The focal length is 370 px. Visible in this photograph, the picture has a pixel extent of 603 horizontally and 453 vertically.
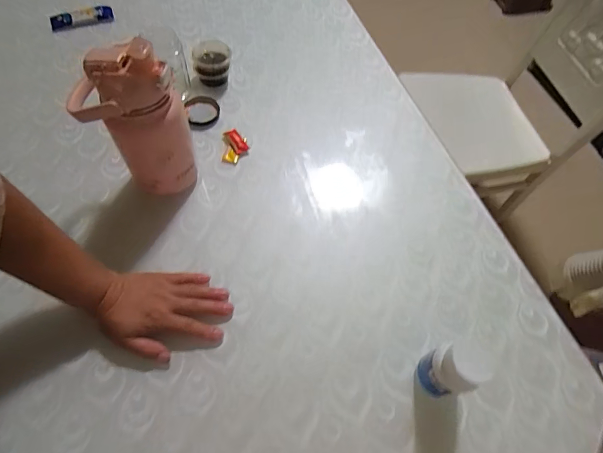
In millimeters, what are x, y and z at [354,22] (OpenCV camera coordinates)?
(122, -468, 847)

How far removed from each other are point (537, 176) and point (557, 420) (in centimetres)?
98.4

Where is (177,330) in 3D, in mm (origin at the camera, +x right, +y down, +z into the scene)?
(-153, 128, 454)

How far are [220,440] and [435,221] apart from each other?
16.49 inches

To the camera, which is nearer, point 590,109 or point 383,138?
point 383,138

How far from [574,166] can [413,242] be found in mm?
1023

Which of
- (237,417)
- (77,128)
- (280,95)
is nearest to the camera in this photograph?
(237,417)

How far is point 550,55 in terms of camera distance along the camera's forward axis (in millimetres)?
1150

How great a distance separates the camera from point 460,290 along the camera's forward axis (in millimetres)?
515

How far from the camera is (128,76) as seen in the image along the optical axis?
16.03 inches

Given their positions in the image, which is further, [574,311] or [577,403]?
[574,311]

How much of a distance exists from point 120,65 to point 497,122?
112.6 cm

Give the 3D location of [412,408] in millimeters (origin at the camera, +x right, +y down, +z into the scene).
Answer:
(132, 216, 442)

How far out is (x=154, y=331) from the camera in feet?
1.47

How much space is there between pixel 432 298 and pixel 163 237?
389 millimetres

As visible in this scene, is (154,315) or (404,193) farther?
(404,193)

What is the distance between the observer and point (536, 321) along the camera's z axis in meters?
0.51

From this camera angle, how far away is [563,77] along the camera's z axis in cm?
113.2

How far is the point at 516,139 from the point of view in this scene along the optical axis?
1.15 meters

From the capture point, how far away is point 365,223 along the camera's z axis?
56.9 centimetres

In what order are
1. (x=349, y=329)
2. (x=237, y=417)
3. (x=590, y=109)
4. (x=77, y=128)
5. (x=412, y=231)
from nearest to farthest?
(x=237, y=417) → (x=349, y=329) → (x=412, y=231) → (x=77, y=128) → (x=590, y=109)

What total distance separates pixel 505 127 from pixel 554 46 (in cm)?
27.9

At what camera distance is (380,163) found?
24.89 inches
